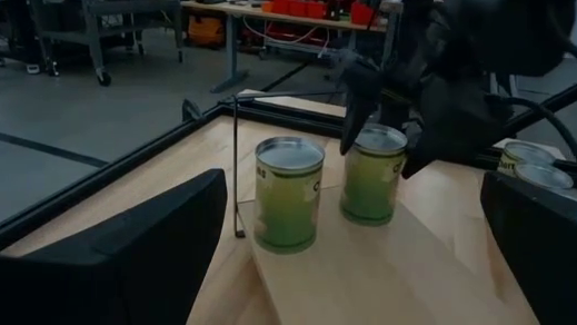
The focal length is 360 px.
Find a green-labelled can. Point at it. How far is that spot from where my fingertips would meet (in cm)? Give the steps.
Where the fingertips would meet: pixel (362, 191), depth ≈ 11.0 cm
Green-labelled can: pixel (288, 156), depth ≈ 34.3 cm
Ahead = object depth − fingertip depth = 34.3 − 11.0 = 23.3 cm
Right of the fingertips ≈ -4.9 cm
Down from the fingertips ≈ 0.8 cm
Total distance = √(ahead² + right² + down²) = √(23.3² + (-4.9)² + 0.8²) = 23.8 cm
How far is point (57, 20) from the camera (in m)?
3.419
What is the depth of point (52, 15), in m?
3.387
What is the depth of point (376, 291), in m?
0.329
